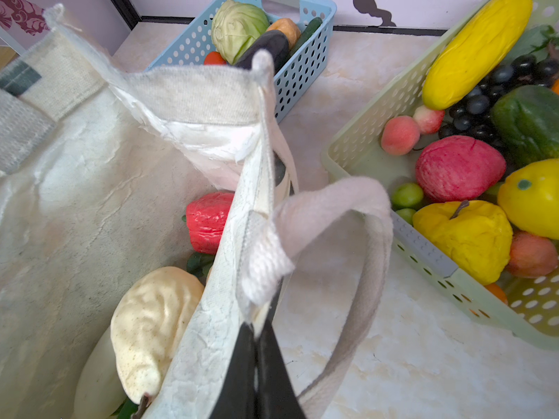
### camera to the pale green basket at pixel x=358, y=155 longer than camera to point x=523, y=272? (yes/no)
Yes.

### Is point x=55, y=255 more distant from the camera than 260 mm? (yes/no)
No.

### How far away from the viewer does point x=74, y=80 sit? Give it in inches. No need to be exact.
4 in.

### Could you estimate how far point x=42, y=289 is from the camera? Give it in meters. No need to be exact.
0.15 m.

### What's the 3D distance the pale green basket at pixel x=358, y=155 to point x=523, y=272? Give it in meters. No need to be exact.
0.18 m.

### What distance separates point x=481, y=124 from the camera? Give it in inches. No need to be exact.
11 in.

